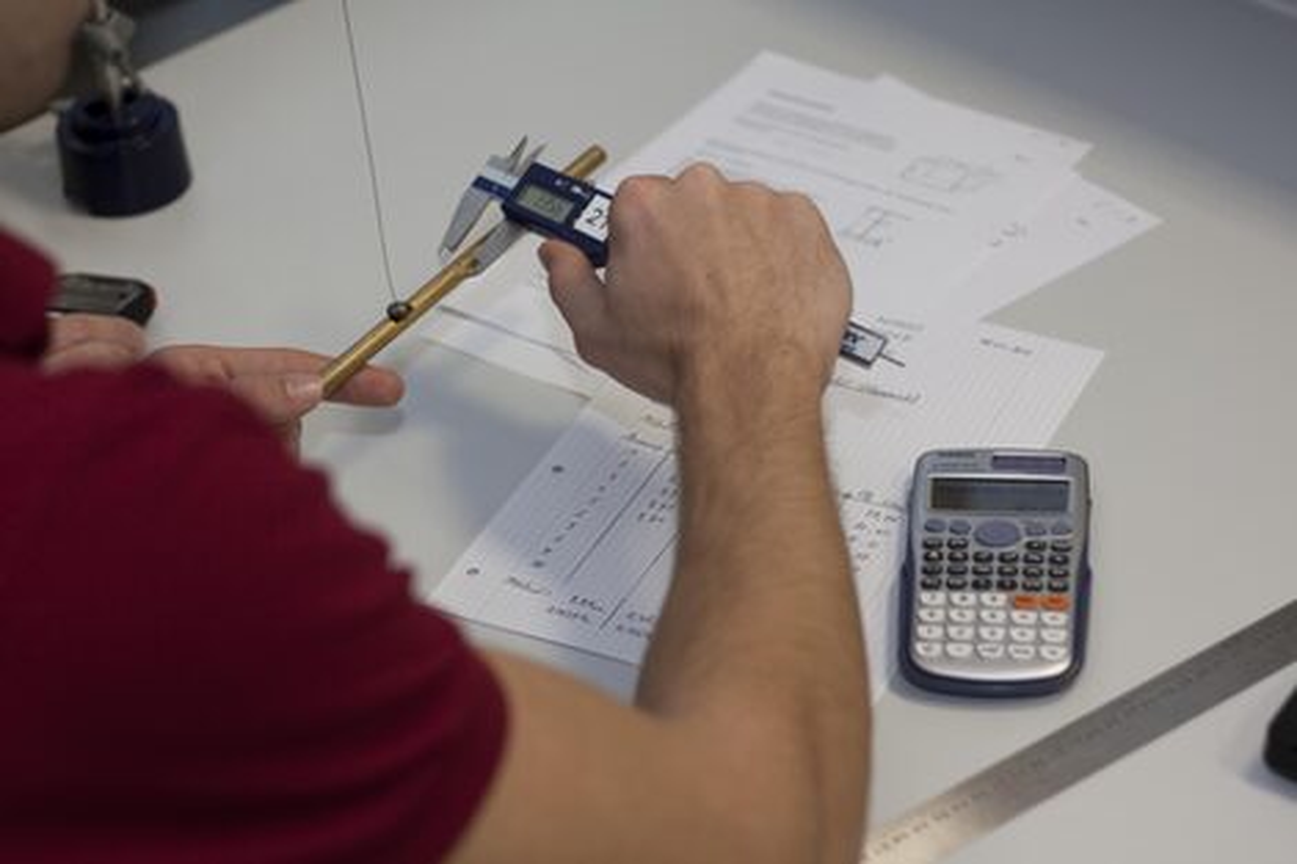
Input: How far away does the brass rod sit from the point where this was shot in m? Format: JSON
Output: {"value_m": 1.58}
Input: Please tell me the depth of the spot at <332, 150> as seen from the camera. Give it in m. Format: JSON
Output: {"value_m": 1.83}
Input: The black handheld object at pixel <103, 296> is how far from the camera in m? Format: JSON
Output: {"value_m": 1.68}
Input: How far off is the black handheld object at pixel <103, 296> from the brass rod at pixel <429, 293> in m? Format: JSON
Output: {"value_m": 0.21}
Input: Is the digital caliper out past 1 m from the camera? Format: JSON
Output: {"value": true}
